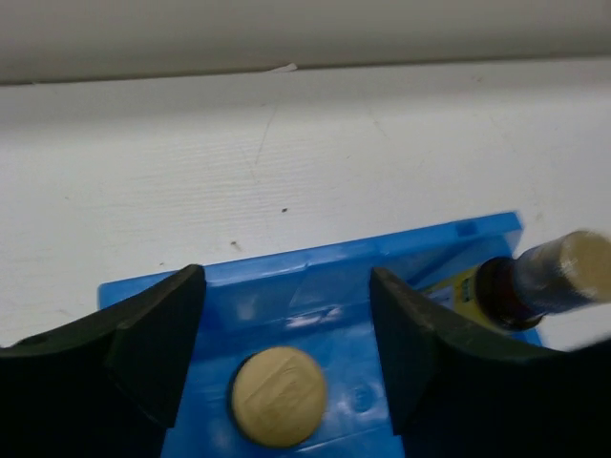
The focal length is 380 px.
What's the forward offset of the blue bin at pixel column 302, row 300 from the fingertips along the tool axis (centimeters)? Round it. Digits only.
3
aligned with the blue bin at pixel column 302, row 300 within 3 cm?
no
